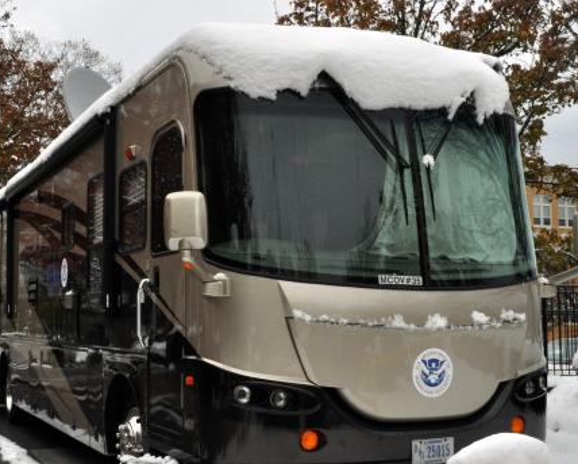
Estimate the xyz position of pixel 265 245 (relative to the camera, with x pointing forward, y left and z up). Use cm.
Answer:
(549, 14, -8)

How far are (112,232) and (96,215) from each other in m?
0.61

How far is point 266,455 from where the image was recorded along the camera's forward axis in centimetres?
528

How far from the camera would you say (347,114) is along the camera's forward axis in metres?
5.85

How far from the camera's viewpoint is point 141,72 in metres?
6.94

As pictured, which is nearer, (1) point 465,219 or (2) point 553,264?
(1) point 465,219

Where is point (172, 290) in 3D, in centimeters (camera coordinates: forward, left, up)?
(607, 78, -39)

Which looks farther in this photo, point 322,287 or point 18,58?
point 18,58

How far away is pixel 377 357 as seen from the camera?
5.47 m

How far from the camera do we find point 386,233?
5.70 m

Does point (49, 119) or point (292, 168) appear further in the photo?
point (49, 119)

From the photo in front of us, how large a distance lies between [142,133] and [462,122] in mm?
2357

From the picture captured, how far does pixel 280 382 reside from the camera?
17.4 feet

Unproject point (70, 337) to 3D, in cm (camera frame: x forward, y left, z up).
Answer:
(882, 211, -102)

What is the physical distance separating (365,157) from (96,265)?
3.02 metres

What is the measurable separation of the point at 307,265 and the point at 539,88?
971 centimetres

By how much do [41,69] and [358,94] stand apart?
20.8m

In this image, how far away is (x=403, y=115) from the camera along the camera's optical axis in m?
5.99

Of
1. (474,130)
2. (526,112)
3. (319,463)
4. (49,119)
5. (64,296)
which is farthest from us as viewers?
(49,119)

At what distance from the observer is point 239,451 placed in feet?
17.3

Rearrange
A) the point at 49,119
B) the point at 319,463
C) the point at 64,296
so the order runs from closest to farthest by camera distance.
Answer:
the point at 319,463
the point at 64,296
the point at 49,119

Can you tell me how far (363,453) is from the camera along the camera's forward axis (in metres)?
5.39

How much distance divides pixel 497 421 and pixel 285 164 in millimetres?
2129
